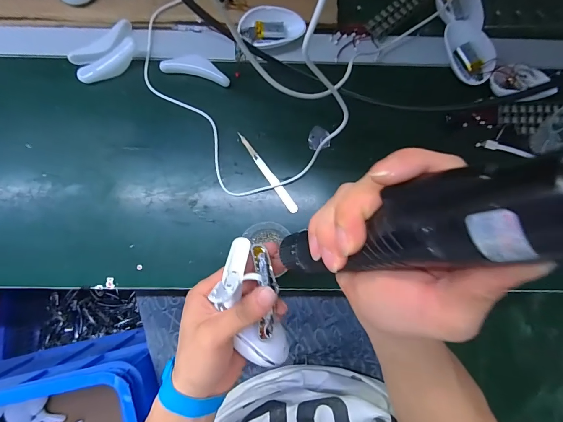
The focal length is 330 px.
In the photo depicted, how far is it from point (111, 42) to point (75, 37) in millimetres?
49

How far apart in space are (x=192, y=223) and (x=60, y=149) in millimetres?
200

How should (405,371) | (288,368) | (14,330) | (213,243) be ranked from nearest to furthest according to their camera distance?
(405,371) < (213,243) < (288,368) < (14,330)

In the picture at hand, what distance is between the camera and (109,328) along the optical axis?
89.2cm

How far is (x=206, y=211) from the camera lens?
0.419 meters

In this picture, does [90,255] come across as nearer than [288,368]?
Yes

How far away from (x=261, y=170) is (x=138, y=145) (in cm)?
17.0

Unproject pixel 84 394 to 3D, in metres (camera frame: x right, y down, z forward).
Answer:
(-0.466, 0.434, 0.765)

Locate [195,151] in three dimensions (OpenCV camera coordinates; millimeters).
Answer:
(-113, -78, 427)

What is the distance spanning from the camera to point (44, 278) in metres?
0.403

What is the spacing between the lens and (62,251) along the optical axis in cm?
41.3

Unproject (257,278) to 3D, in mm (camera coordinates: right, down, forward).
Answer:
(-21, 59, 285)

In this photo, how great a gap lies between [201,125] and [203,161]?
4.7cm

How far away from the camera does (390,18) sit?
44.0 centimetres

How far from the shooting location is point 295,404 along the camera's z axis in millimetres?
342

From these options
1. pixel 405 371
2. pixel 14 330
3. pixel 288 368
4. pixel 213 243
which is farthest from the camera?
pixel 14 330

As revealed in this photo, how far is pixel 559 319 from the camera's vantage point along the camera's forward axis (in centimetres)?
111.7

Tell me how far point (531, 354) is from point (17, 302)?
1548 mm

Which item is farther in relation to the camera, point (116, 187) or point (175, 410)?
point (116, 187)

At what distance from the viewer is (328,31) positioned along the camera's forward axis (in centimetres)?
44.4

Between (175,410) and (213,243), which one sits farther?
(213,243)

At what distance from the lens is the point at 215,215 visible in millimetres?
419

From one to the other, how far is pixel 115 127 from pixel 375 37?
367mm
